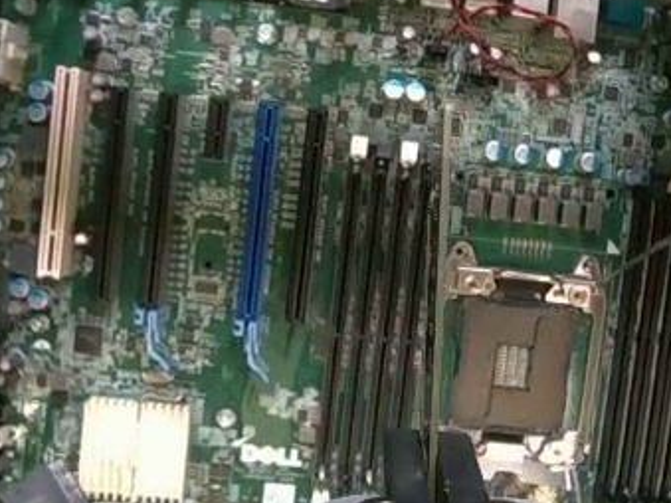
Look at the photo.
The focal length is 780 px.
At what distance from the camera does the socket at (511,363) appear (inches)? Number only.
Answer: 13.5
How much distance separates the camera from point (22,26) (inches)? Number only.
Answer: 13.0
Range to point (392,135) (inches)? Number only.
Answer: 13.1
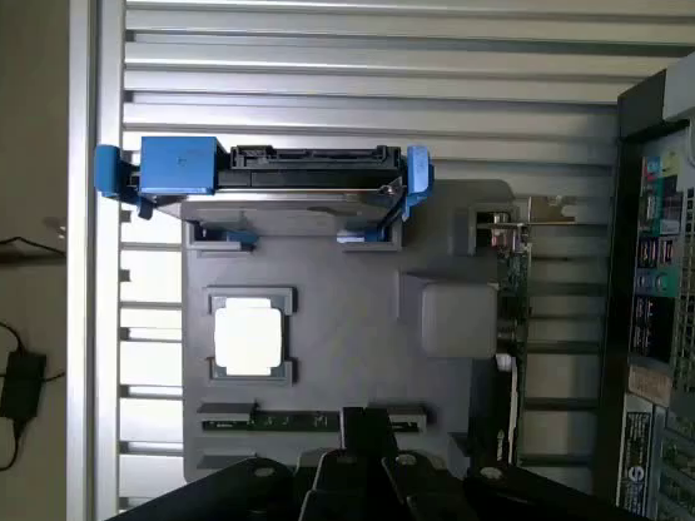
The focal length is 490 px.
At what distance from the camera does point (461,234) appear (inches)? Number only.
Answer: 12.0
How much distance separates the camera from the ram at (302,417) (inches)? Number only.
Answer: 12.6
Range to point (596,406) (inches)? Number only.
Answer: 13.1
